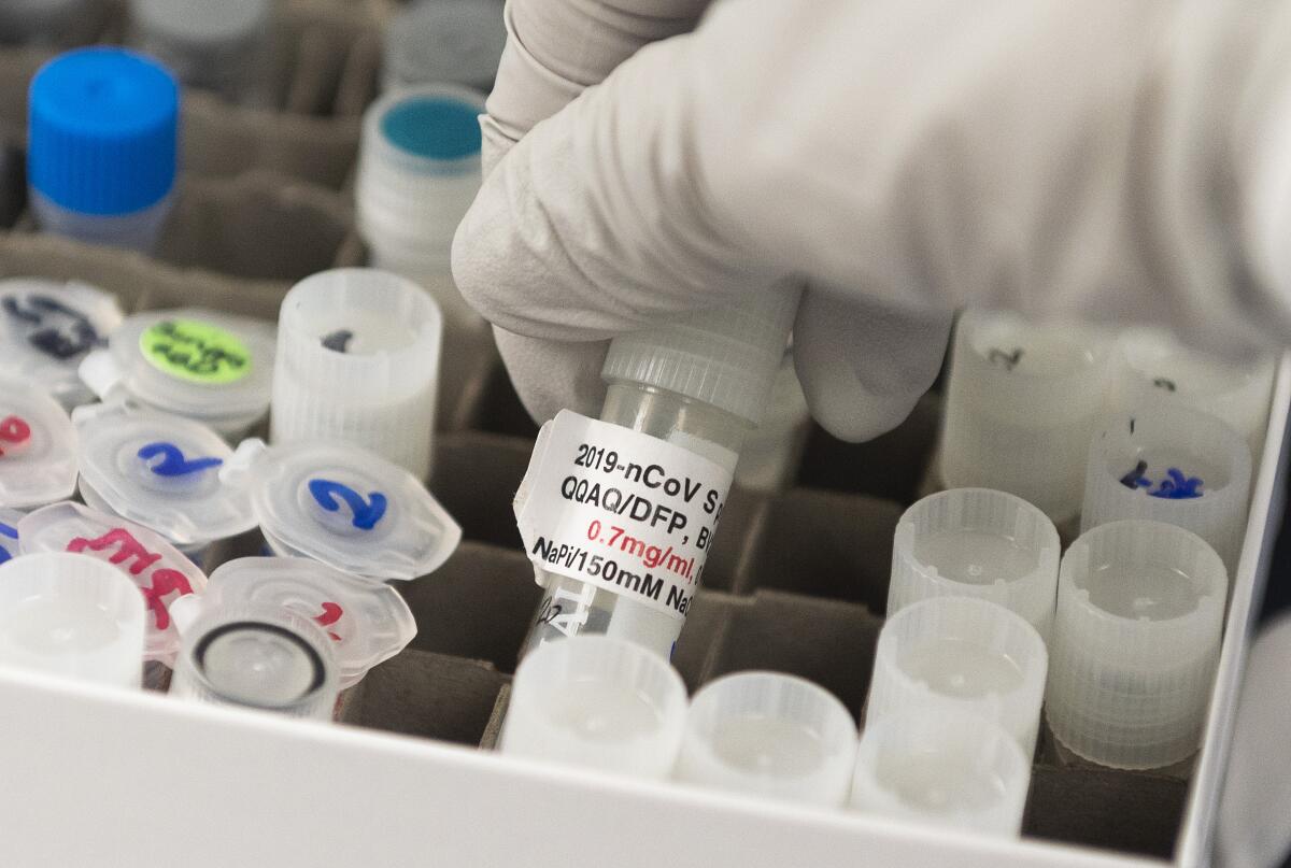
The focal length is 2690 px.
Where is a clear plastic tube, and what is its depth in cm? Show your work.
Location: (601, 602)
Opposite edges: (589, 630), (690, 398)
Apparent size = √((690 - 589)² + (630 - 398)²) = 253 px
Physical size ≈ 1.8 cm
Distance = focal length · physical size / apparent size = 2690 · 1.8 / 253 = 19.1 cm
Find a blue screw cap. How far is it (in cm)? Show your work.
Location: (102, 130)
Opposite edges: (99, 214), (105, 48)
Apparent size = √((105 - 99)² + (214 - 48)²) = 166 px
Physical size ≈ 1.5 cm
Distance = focal length · physical size / apparent size = 2690 · 1.5 / 166 = 24.3 cm
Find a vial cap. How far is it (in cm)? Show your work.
Location: (1135, 643)
Opposite edges: (1119, 767), (1150, 522)
Apparent size = √((1150 - 1119)² + (767 - 522)²) = 247 px
Physical size ≈ 1.8 cm
Distance = focal length · physical size / apparent size = 2690 · 1.8 / 247 = 19.6 cm
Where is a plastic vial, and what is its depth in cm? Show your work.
Location: (684, 412)
Opposite edges: (529, 650), (769, 290)
Apparent size = √((769 - 529)² + (650 - 290)²) = 433 px
Physical size ≈ 3.1 cm
Distance = focal length · physical size / apparent size = 2690 · 3.1 / 433 = 19.3 cm
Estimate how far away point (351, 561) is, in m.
0.200
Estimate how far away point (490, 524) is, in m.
0.231
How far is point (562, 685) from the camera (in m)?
0.181
